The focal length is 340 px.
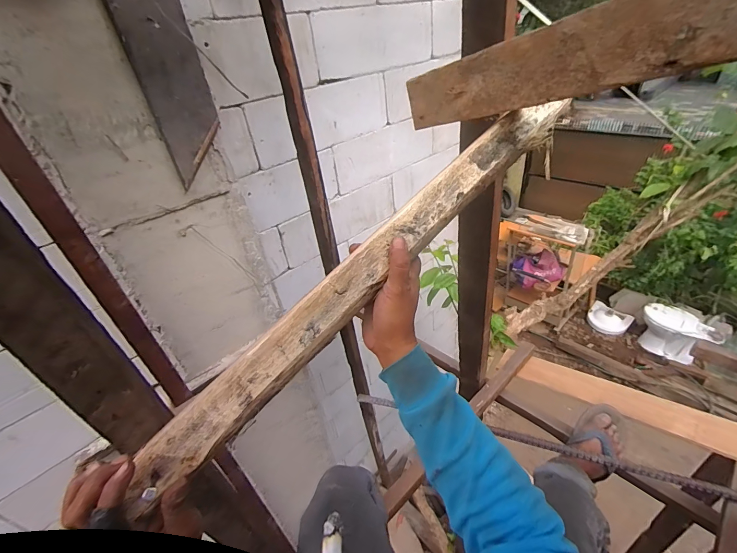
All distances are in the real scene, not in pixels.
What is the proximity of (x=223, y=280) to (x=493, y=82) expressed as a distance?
994mm

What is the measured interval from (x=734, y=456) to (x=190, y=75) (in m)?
1.52

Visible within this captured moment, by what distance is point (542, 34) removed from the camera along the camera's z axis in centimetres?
35.7

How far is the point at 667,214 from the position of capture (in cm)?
129.8

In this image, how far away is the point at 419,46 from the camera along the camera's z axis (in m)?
1.33

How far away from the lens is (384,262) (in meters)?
0.38

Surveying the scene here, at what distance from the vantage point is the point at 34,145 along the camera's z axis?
721mm

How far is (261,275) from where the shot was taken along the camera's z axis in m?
1.23

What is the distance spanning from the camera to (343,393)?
1757 mm

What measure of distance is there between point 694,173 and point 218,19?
65.86 inches

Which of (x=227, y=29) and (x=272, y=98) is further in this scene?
(x=272, y=98)

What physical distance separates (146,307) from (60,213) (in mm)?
386

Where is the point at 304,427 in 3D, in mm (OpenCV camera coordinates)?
(-315, 743, 1700)

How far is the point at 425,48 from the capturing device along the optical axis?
135.0cm

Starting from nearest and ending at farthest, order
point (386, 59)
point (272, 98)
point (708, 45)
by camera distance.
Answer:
point (708, 45) < point (272, 98) < point (386, 59)

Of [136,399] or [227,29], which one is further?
[227,29]

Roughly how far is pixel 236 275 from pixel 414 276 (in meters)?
0.92

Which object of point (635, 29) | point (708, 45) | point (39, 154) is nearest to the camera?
point (708, 45)

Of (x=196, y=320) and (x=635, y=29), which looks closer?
(x=635, y=29)

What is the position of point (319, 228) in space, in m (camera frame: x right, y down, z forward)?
(-0.167, -0.163, 1.177)

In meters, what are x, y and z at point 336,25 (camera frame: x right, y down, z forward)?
(-0.103, -0.816, 1.121)

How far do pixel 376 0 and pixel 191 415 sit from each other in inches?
55.13

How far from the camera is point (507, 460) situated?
0.36 meters
